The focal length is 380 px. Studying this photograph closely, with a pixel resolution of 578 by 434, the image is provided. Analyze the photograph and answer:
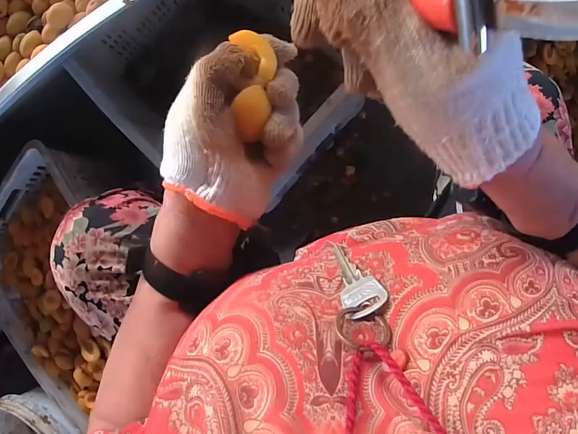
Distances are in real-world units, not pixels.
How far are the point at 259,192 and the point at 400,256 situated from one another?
0.356 ft

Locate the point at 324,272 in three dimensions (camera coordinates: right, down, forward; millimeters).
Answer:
(21, 33, 225)

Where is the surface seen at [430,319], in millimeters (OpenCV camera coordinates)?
(68, 51, 171)

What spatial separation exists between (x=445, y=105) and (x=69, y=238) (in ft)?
1.190

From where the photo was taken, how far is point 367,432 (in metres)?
0.148

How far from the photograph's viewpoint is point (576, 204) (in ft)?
0.504

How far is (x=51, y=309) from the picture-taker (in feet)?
1.985

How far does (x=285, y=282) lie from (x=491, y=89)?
156 mm

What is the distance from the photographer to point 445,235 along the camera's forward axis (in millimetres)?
205

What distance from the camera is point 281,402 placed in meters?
0.161

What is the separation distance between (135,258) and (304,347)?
143mm

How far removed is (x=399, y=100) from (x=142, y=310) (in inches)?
8.68

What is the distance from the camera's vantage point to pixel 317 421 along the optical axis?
15.4 cm

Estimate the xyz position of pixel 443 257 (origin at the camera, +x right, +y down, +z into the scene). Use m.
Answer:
(0.082, 0.023, 0.191)

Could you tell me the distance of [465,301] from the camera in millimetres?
165

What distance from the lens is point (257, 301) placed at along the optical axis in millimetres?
215

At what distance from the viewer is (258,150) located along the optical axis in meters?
0.257
